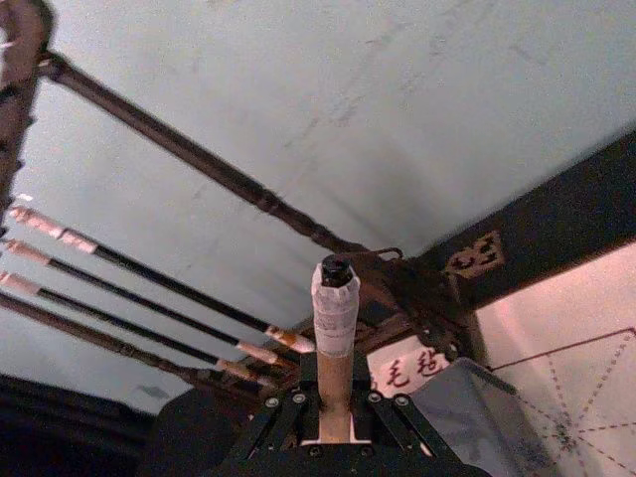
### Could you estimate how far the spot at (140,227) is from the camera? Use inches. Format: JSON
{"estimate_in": 17.1}

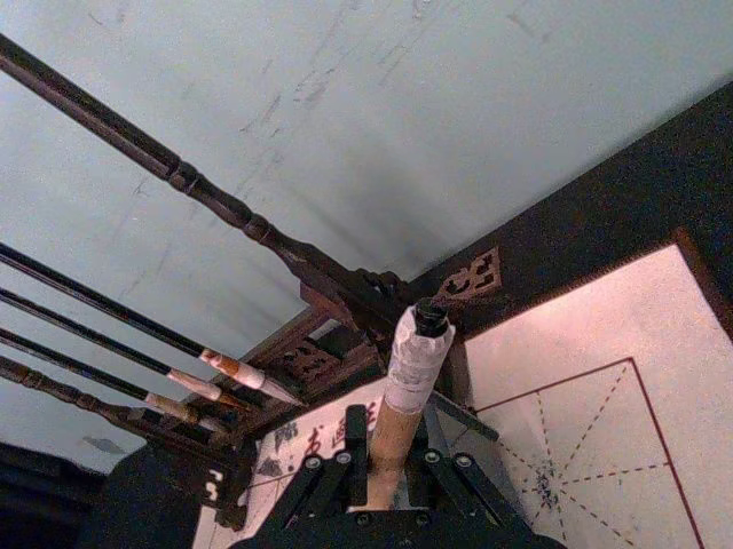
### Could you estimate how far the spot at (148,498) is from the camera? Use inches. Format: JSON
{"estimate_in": 24.4}

